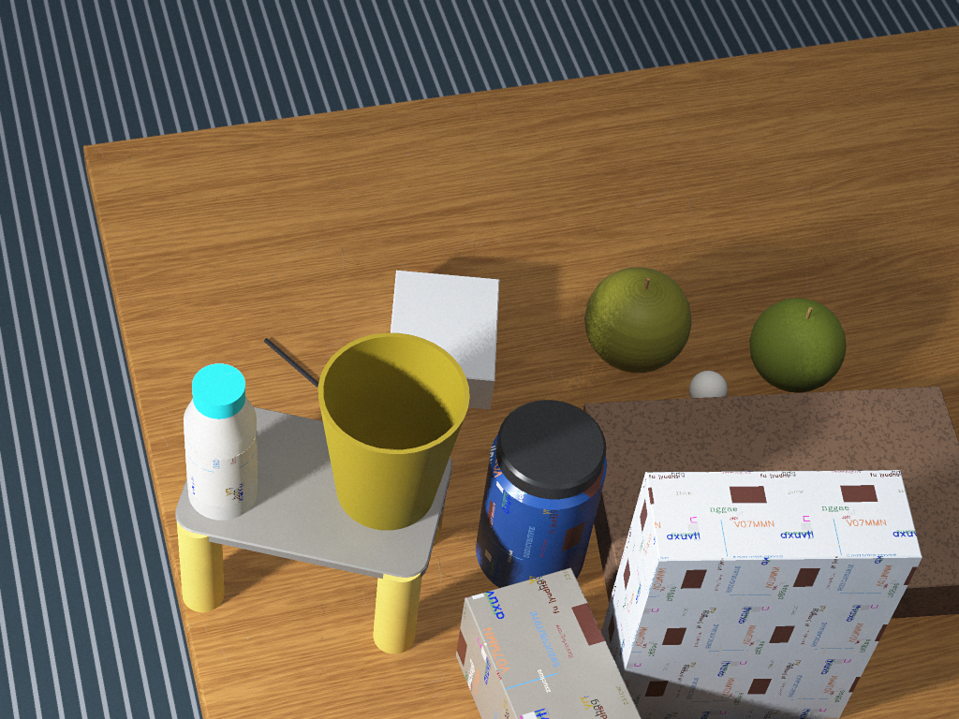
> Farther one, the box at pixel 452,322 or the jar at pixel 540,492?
Farther: the box
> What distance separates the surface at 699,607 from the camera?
41.8 in.
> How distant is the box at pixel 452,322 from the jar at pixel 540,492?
My estimate is 8.8 in.
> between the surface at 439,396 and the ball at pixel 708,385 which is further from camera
The ball at pixel 708,385 is further.
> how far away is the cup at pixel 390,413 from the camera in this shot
It's about 45.3 in away.
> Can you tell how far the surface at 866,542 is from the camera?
Close to 40.8 in.
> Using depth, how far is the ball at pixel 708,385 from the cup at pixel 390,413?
I get 10.6 in.
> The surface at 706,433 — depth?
About 49.9 in.
